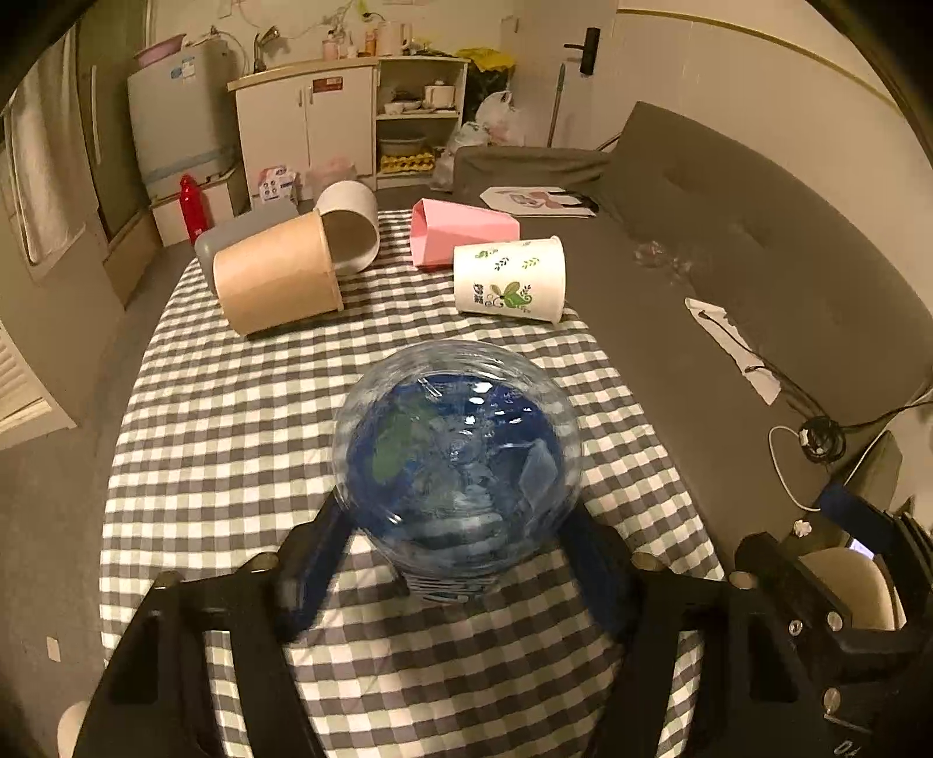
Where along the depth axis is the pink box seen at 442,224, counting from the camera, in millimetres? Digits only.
281
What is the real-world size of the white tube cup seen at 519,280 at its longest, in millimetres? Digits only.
81
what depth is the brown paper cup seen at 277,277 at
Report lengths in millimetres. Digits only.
217
